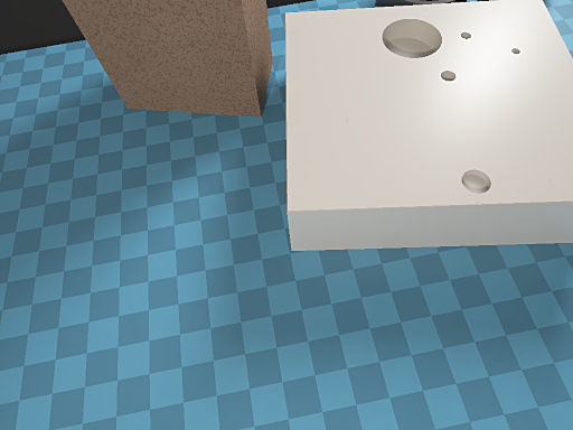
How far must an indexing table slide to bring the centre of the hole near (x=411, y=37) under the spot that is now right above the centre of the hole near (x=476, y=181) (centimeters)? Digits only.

12.1

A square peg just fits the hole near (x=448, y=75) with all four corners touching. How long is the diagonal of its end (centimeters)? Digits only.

1.0

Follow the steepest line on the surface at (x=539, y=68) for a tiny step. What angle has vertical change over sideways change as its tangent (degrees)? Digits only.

0

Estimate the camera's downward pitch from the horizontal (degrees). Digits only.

62

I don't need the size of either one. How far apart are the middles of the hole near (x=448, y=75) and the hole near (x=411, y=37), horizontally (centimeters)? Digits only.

4.2

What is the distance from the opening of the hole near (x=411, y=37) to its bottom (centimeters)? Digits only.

1.6

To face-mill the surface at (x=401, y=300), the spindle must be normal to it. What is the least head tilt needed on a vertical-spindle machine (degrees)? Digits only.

0

